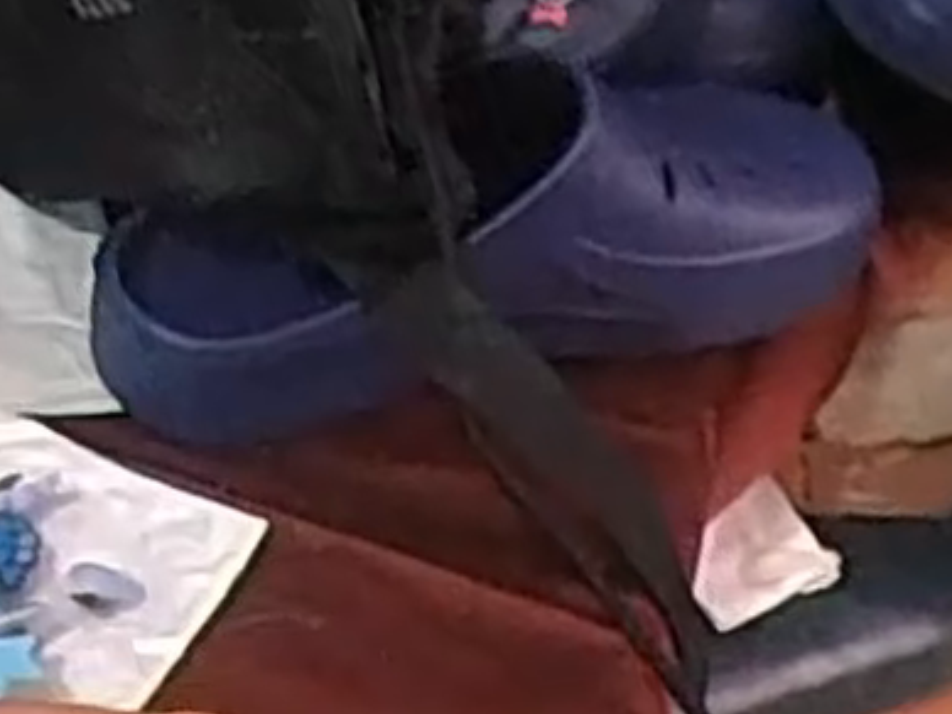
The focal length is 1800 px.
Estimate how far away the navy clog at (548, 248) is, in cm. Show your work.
Opposite edges: (89, 313), (870, 155)
Physical size ≈ 24.7 cm
Apparent size = sqrt((870 - 89)^2 + (313 - 155)^2) = 797 px
Distance = focal length * physical size / apparent size = 1800 * 24.7 / 797 = 55.8 cm
